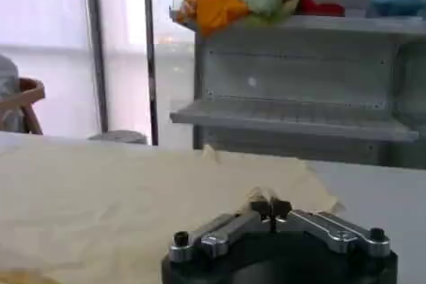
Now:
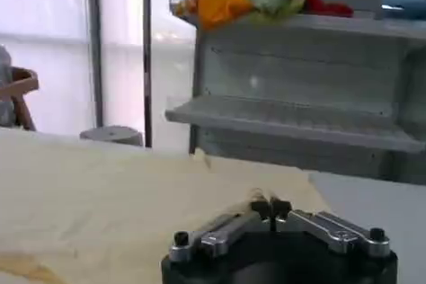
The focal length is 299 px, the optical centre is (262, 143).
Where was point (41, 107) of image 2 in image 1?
[49, 115]
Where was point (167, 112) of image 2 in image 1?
[172, 114]
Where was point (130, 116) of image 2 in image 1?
[134, 120]
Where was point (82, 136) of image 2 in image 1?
[89, 138]
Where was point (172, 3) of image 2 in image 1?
[172, 10]
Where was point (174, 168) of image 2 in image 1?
[188, 162]
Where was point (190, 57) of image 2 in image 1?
[190, 61]
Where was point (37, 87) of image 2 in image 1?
[44, 96]
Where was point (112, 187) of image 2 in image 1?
[136, 180]
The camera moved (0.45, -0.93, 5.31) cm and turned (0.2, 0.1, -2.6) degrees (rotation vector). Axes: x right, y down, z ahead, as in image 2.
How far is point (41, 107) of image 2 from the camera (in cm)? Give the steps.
Match in image 1: (49, 115)
Lens distortion: small
Without the rotation = (49, 115) rotated by (-0.2, -0.1, 2.6) degrees = (50, 106)
Disparity in x = 50 - 41 = 9 px, too small to triangulate
Estimated depth ~ 183.0 cm
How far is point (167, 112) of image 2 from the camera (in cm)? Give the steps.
Match in image 1: (172, 114)
Lens distortion: small
Without the rotation = (172, 114) rotated by (-0.2, -0.1, 2.6) degrees = (173, 111)
Disparity in x = 173 - 167 = 6 px, too small to triangulate
Estimated depth ~ 105.4 cm
